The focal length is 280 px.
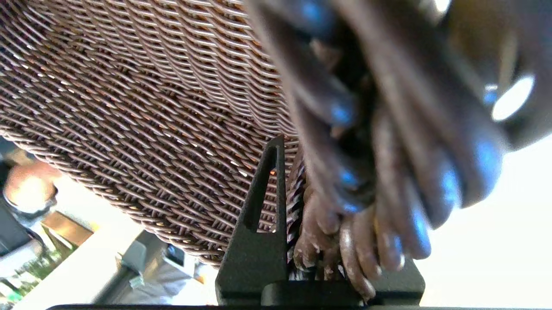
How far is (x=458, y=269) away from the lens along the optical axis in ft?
1.233

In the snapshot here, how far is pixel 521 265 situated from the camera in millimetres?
341

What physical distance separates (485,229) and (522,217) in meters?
0.039

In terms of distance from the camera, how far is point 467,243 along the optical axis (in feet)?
1.147

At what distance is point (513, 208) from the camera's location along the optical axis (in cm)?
30.3

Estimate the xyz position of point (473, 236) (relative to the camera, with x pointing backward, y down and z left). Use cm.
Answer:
(-34.1, 9.9, -24.3)

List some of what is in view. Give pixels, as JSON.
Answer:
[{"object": "dark basket", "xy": [130, 108]}]

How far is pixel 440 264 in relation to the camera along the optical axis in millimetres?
380

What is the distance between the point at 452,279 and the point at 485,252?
0.217ft

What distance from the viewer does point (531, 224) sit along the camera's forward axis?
307 millimetres

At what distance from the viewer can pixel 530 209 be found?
0.975 feet

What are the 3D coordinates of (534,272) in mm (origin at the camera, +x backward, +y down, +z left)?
(-340, 142, -315)

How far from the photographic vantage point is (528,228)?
12.25 inches
